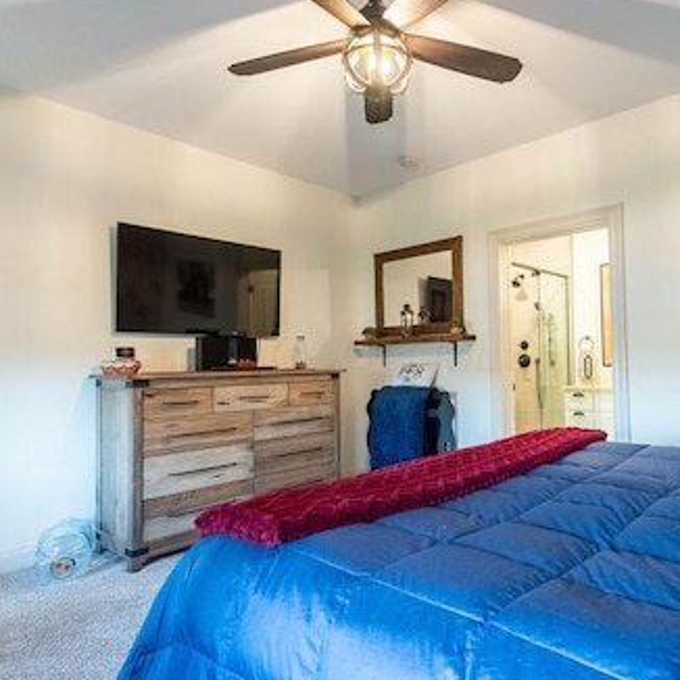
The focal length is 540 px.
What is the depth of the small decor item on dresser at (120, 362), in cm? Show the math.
Edges: (100, 365), (142, 365)
True span ≈ 23.6 cm
Span in pixels = 142 - 100 = 42 px
Depth = focal length * true span / span in pixels = 540 * 23.6 / 42 = 303.4 cm
